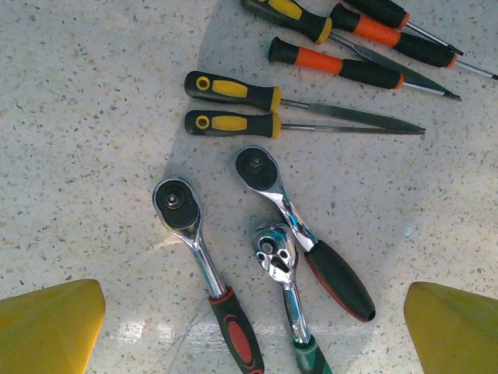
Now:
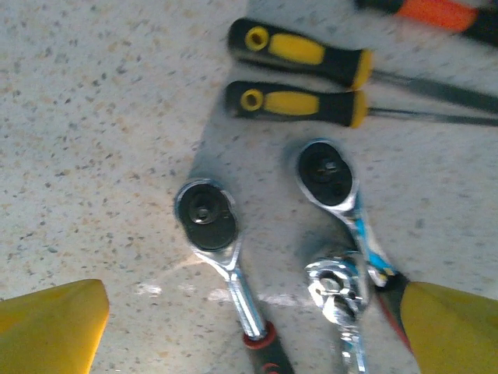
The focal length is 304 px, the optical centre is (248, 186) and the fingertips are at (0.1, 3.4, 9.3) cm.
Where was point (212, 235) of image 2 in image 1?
[180, 217]
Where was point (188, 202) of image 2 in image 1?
[162, 194]
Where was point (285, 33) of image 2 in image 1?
[221, 78]
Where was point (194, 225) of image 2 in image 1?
[167, 210]
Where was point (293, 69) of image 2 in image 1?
[230, 101]
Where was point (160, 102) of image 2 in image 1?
[141, 127]
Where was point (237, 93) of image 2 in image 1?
[192, 118]
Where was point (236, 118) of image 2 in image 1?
[193, 135]
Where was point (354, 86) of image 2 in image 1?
[271, 110]
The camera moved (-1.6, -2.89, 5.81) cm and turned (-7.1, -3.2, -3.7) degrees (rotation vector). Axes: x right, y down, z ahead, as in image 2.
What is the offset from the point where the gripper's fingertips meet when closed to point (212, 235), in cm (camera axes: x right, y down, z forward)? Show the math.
Match in image 1: (180, 217)
Lens distortion: small
Without the rotation = (180, 217) rotated by (7.1, 3.2, 3.7) degrees = (197, 175)
Parallax in y = 175 - 235 = -60 px
Pixels from centre = 175 - 186 = -11 px
Depth = (focal length * move down - pixels from centre * move ahead) / parallax = (304 * (-2.89) - (-11) * 5.81) / (-60) = (-878.56 - (-63.91)) / (-60) = -814.65 / (-60) = 13.6 cm
Right of the camera = (x - centre x) * depth / focal length = (212 - 248) * 13.6 / 304 = -1.6 cm
Down from the camera = (y - centre y) * depth / focal length = (235 - 186) * 13.6 / 304 = 2.2 cm
Offset = (right, down, depth) - fingertips = (-1.6, 2.2, 13.6) - (0.1, 3.4, 9.3) = (-1.7, -1.2, 4.3) cm
If I closed now, would that point be between the fingertips? no
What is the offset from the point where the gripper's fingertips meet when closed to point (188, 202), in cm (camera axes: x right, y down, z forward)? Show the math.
Match in image 1: (162, 194)
Lens distortion: small
Without the rotation = (162, 194) rotated by (7.1, 3.2, 3.7) degrees = (181, 151)
Parallax in y = 151 - 202 = -51 px
Pixels from centre = 151 - 186 = -35 px
Depth = (focal length * move down - pixels from centre * move ahead) / parallax = (304 * (-2.89) - (-35) * 5.81) / (-51) = (-878.56 - (-203.35)) / (-51) = -675.21 / (-51) = 13.2 cm
Right of the camera = (x - centre x) * depth / focal length = (188 - 248) * 13.2 / 304 = -2.6 cm
Down from the camera = (y - centre y) * depth / focal length = (202 - 186) * 13.2 / 304 = 0.7 cm
Offset = (right, down, depth) - fingertips = (-2.6, 0.7, 13.2) - (0.1, 3.4, 9.3) = (-2.7, -2.7, 3.9) cm
If I closed now, would that point be between the fingertips? no
